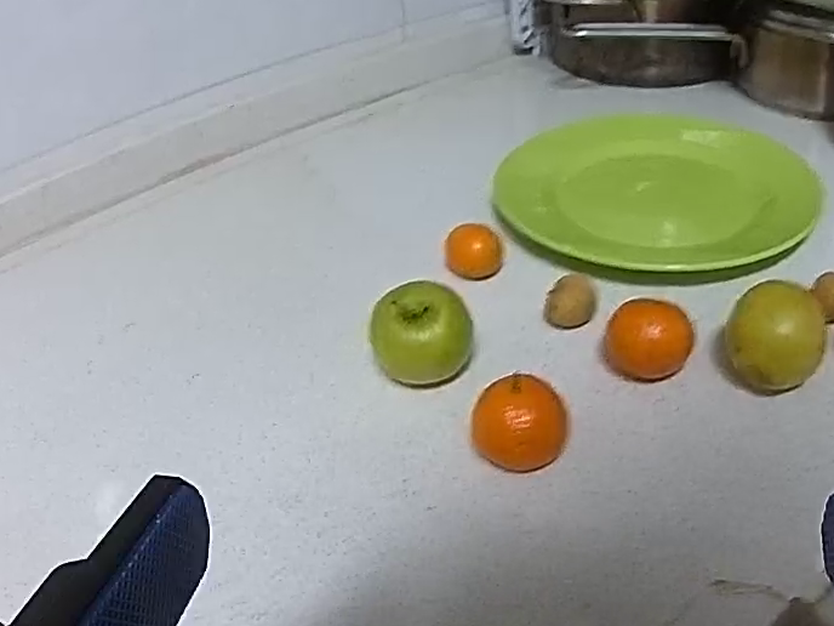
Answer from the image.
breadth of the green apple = 5.0 cm
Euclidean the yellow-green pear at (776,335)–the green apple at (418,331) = 16.1 cm
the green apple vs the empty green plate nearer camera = The green apple
